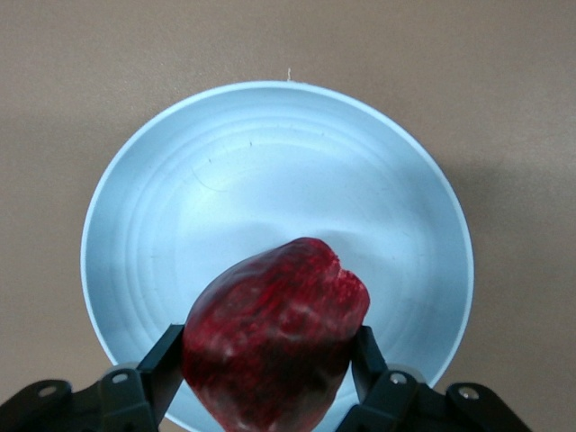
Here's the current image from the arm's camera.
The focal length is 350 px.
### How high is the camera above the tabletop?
Approximately 19.0 cm.

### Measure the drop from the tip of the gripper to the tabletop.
Approximately 4.4 cm.

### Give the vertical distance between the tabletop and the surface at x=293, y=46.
Approximately 0.0 cm.

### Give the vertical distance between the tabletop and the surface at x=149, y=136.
Approximately 2.8 cm.

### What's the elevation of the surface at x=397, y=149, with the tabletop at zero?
Approximately 1.8 cm.

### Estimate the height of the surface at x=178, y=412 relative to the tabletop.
Approximately 2.6 cm.

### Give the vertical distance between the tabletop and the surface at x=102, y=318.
Approximately 2.7 cm.

